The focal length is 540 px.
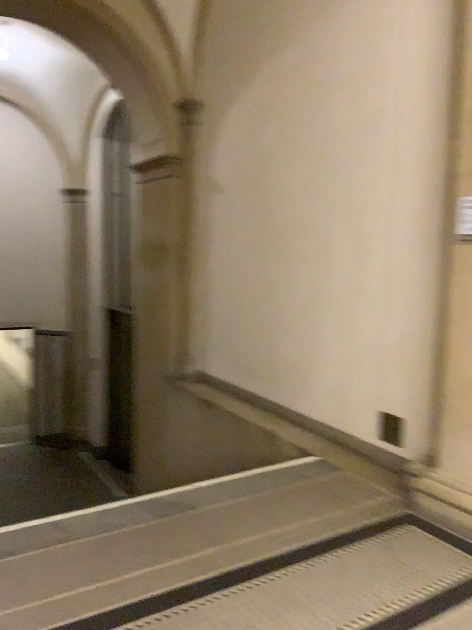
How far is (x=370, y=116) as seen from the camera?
3.90m

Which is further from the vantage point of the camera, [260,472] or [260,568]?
[260,472]

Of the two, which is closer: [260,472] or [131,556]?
[131,556]

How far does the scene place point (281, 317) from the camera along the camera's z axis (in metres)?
4.90

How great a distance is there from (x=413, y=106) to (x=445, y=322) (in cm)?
146

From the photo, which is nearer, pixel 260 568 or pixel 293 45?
pixel 260 568

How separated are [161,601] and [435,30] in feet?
11.7

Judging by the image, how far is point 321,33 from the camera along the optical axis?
14.3 feet

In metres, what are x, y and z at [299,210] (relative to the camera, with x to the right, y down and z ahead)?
(0.54, -0.89, 4.64)

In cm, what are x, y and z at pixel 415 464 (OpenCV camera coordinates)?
(114, 95, 344)

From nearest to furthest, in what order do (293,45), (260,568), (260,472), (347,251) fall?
1. (260,568)
2. (260,472)
3. (347,251)
4. (293,45)

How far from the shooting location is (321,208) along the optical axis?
439 centimetres

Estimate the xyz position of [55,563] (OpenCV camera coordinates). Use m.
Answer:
(-0.85, 1.17, 2.56)

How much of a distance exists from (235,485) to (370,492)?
851 mm

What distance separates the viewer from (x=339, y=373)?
168 inches

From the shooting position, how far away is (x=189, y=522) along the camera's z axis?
117 inches

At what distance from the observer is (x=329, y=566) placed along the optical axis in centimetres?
260

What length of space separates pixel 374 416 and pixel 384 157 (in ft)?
6.09

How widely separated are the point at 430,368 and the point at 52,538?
2.45 m

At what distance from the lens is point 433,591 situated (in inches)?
94.9

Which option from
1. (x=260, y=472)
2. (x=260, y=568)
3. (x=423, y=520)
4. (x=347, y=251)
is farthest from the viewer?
(x=347, y=251)

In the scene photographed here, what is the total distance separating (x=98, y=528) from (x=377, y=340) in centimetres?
224

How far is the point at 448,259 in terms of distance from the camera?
322cm
